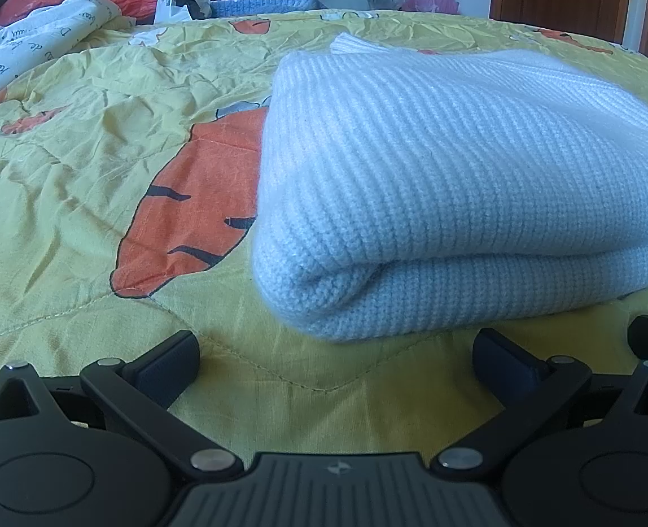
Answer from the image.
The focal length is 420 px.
3D distance between pixel (121, 177) and pixel (20, 276): 9.0 cm
distance between pixel (535, 406) and pixel (506, 107): 11.8 cm
pixel (171, 395) compared to pixel (20, 276), nearer: pixel (171, 395)
pixel (132, 183) z-depth: 22.9 cm
